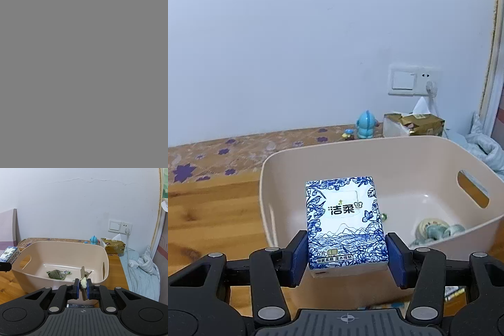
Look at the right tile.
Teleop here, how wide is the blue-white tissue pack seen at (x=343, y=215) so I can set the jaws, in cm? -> 4.3 cm
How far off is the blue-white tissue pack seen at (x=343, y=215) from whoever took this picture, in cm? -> 15.0 cm
